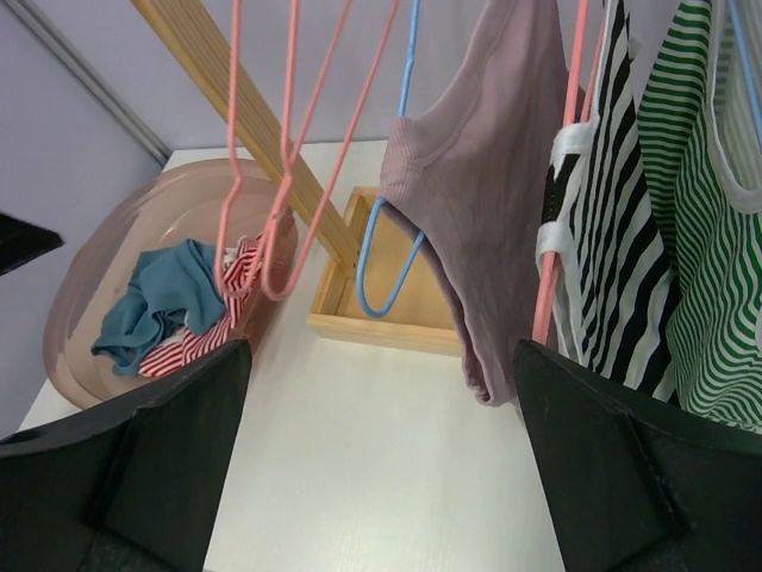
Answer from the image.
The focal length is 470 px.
Robot, is the striped cloth seen at x=703, y=157 under 600 millimeters from your finger tips?
A: No
B: Yes
=> B
How far does the hand have to reach forward to get level with the mauve garment seen at x=464, y=169?
A: 69 millimeters
B: 322 millimeters
C: 149 millimeters
=> C
In this picture, the black-and-white striped garment seen at x=617, y=292 is left of the gripper or right?
A: left
B: right
=> B
Which side would I find the mauve garment seen at x=464, y=169 on relative to my fingers, left or right?
A: left
B: right
=> B
The black-and-white striped garment seen at x=617, y=292: how far in front of the fingers, along the direction the hand points?
A: 341 millimeters
B: 184 millimeters
C: 99 millimeters
D: 53 millimeters
=> B
